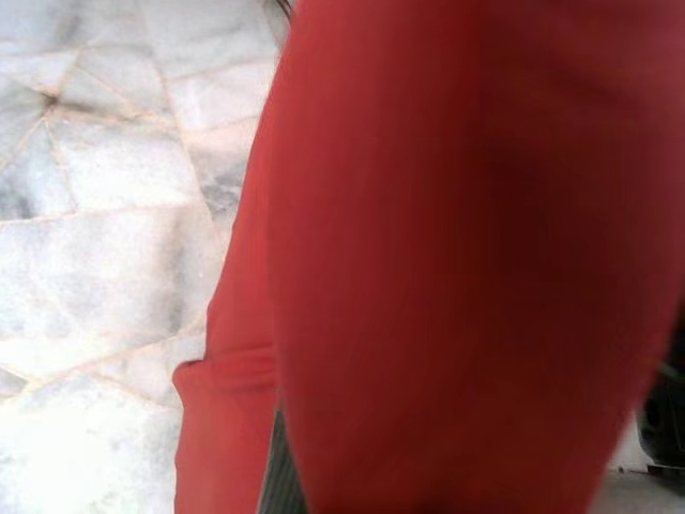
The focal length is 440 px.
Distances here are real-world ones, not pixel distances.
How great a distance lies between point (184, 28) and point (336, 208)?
3.664 feet

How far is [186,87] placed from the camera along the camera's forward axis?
3.090 ft

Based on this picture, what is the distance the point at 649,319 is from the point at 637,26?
4.7 cm

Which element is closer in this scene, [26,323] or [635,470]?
[635,470]

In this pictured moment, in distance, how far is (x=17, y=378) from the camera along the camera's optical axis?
69.9cm

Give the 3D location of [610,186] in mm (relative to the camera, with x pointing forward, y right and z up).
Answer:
(65, 39, 10)

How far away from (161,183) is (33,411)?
17.36 inches

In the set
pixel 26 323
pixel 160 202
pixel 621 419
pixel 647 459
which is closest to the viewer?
pixel 621 419

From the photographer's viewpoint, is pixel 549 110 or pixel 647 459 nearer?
pixel 549 110

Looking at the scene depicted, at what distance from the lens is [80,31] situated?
0.926 meters

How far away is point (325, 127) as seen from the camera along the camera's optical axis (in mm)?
76

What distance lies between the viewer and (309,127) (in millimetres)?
89

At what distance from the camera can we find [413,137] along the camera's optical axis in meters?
0.062

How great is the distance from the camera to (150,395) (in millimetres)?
729

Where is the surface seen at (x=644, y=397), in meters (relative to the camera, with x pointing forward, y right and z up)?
(0.078, 0.054, -0.025)

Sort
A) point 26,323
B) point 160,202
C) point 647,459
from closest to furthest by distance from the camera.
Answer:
point 647,459
point 26,323
point 160,202

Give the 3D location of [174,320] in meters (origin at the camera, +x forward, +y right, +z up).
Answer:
(0.777, -0.302, -0.115)

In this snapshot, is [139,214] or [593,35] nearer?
[593,35]

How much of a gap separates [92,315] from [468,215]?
0.831 m

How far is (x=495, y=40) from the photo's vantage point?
0.064m

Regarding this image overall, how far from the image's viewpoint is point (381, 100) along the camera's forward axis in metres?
0.064

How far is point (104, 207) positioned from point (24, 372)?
30.7 cm

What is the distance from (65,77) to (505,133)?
1.065 metres
